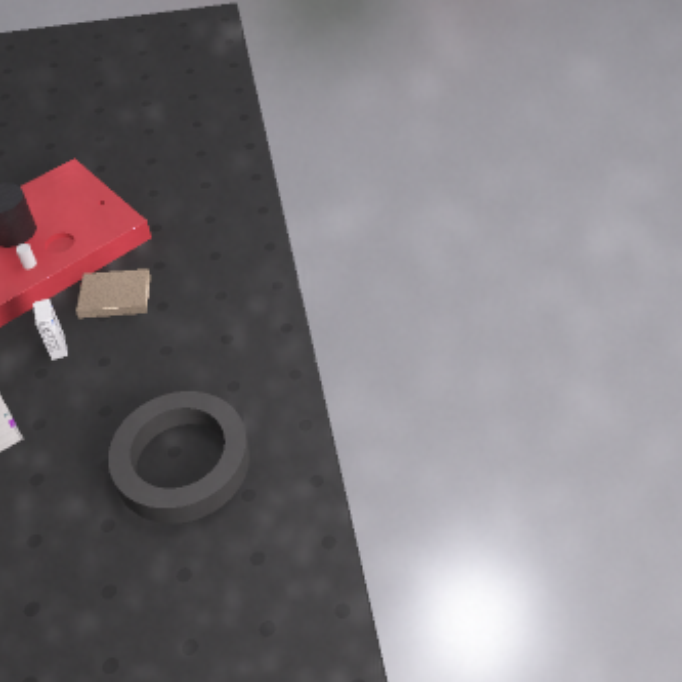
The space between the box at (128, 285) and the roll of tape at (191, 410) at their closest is 0.12m.
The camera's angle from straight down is 39 degrees.
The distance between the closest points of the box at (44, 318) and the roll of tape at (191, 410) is 0.11m.
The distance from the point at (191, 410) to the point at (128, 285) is 0.17m.
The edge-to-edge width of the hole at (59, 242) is 0.03m.
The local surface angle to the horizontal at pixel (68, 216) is 0 degrees.
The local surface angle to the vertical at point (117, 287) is 90 degrees.
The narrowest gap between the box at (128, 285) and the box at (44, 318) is 0.02m.
